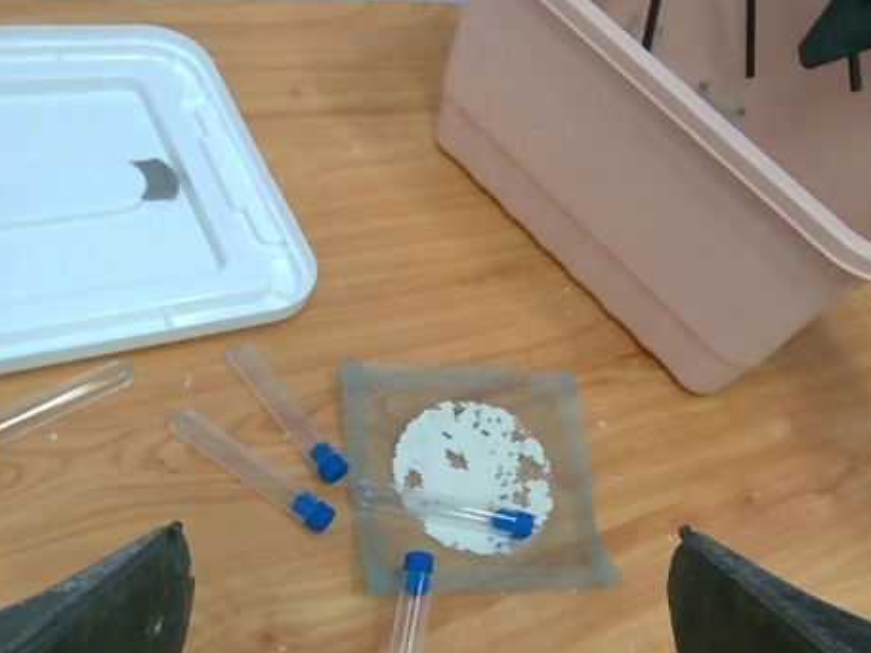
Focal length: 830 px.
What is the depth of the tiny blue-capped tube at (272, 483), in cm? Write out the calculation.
Physical span ≈ 8.6 cm
Opposite edges: (175, 415), (329, 524)
Apparent span = √((329 - 175)² + (524 - 415)²) = 189 px
Distance = focal length · physical span / apparent span = 830 · 8.6 / 189 = 37.8 cm
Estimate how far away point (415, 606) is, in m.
0.347
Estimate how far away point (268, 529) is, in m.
0.362
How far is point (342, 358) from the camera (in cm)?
42.3
